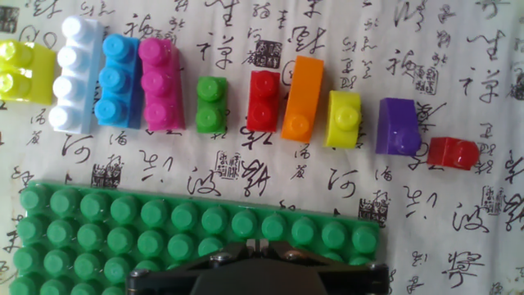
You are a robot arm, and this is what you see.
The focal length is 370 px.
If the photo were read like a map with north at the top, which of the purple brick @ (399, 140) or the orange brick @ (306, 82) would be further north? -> the orange brick
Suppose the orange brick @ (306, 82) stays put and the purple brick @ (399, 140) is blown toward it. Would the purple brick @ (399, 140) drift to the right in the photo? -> no
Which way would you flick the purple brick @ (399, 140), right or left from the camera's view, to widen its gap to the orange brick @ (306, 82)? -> right
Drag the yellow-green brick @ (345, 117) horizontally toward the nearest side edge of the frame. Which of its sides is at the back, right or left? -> left
